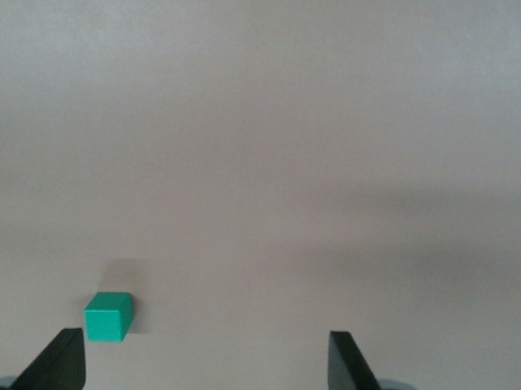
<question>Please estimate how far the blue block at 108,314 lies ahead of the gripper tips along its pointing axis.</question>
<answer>15 in</answer>
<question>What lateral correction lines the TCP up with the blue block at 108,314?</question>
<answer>Left by 6 in</answer>
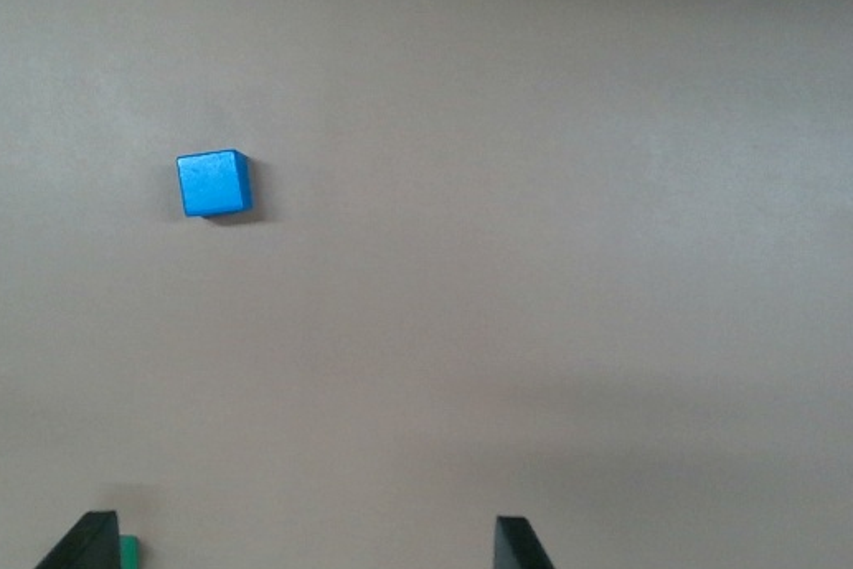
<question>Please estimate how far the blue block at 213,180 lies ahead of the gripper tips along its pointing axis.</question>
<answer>15 in</answer>
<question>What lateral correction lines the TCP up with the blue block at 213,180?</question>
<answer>Left by 4 in</answer>
